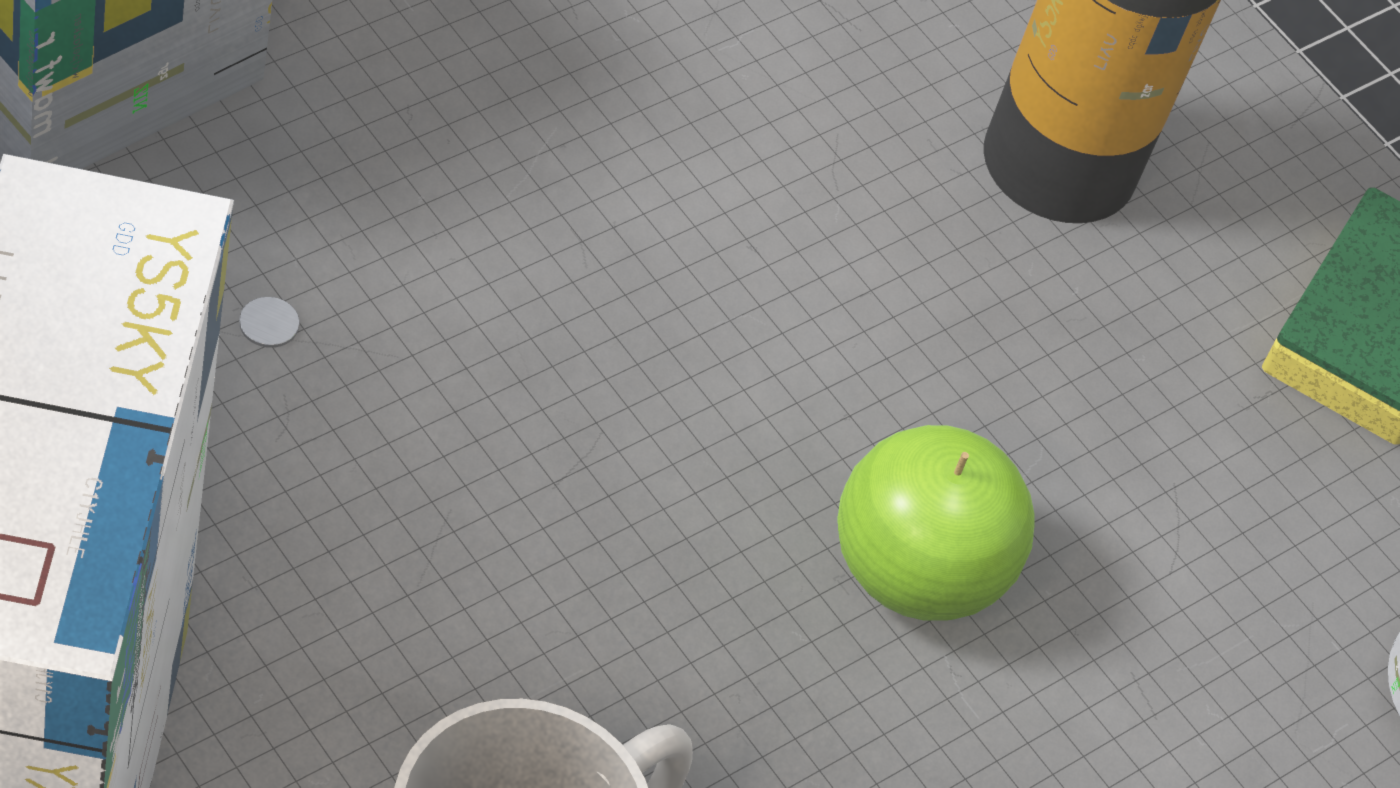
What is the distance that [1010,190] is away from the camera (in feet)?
4.076

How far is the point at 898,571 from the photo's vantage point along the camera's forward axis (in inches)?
42.91

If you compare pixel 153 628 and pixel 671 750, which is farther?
pixel 671 750

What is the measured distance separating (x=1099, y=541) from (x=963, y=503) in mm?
93

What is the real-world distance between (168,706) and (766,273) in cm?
28.2

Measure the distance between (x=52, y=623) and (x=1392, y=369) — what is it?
565mm

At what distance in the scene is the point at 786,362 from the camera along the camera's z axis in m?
1.182

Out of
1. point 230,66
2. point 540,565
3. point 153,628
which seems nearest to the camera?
point 153,628

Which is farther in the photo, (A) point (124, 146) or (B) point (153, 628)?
(A) point (124, 146)

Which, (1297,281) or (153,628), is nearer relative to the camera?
(153,628)

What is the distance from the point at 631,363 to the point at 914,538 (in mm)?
139

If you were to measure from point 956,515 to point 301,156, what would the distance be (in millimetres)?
281

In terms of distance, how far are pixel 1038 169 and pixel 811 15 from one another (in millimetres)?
117

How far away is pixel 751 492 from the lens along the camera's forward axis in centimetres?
114.6

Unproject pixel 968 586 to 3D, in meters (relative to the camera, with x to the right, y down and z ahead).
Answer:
(0.088, 0.063, 1.091)

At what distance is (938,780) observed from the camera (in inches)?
43.03

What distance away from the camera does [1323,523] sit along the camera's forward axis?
1.183 m

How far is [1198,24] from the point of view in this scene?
116.4 centimetres

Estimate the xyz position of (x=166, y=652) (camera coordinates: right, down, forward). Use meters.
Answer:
(-0.158, 0.077, 0.989)

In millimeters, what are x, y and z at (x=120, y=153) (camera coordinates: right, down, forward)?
(-205, -85, 1182)

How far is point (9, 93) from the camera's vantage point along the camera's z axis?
1136 millimetres

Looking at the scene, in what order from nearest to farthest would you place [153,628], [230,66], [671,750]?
[153,628] → [671,750] → [230,66]

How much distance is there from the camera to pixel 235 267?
1162 millimetres
